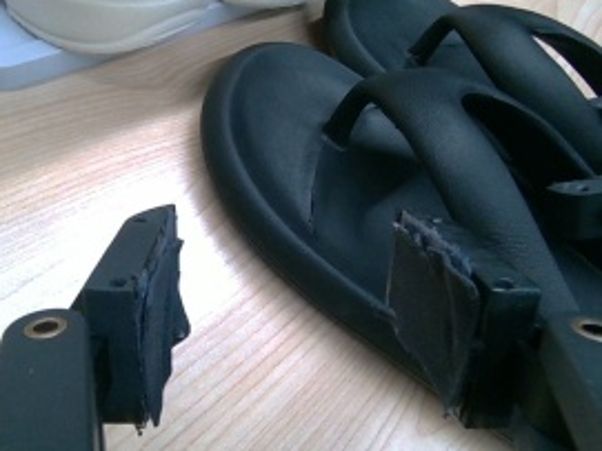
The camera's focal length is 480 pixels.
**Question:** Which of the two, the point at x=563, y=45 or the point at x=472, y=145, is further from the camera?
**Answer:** point at x=563, y=45

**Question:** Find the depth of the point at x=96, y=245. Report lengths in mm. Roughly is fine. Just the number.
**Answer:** 162

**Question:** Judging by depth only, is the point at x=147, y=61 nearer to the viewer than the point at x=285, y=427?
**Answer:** no

